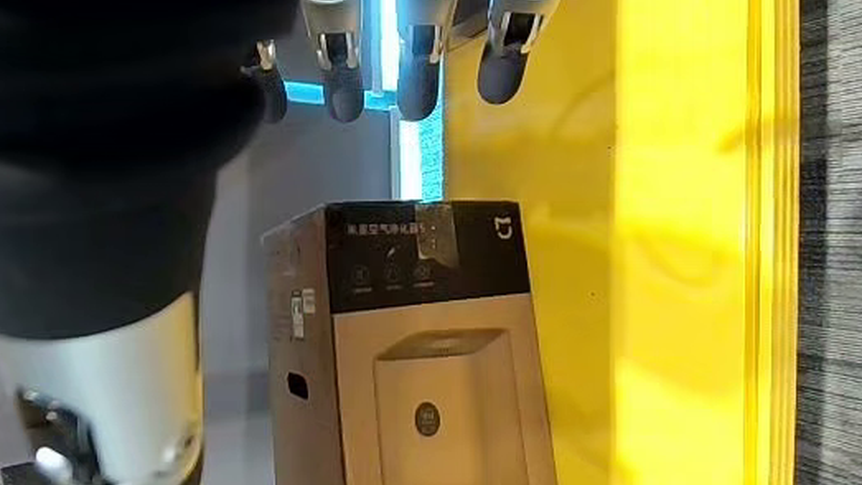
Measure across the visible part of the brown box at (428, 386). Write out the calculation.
True size ≈ 32.5 cm
Edges: (270, 396), (542, 379)
Size in pixels = √((542 − 270)² + (396 − 379)²) = 273 px
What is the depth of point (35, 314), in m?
0.071
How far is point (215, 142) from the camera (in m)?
0.067
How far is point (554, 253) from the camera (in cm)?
54.2
